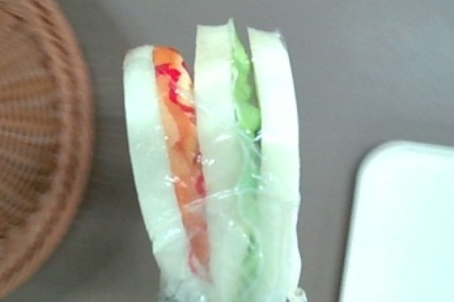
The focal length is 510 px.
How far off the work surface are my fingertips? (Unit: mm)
240mm

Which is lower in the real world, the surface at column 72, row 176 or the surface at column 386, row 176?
the surface at column 386, row 176

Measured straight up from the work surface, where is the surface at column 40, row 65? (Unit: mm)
16mm

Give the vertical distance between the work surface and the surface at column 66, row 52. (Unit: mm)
58mm

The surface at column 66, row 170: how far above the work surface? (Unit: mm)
56mm

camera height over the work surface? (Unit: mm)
401mm

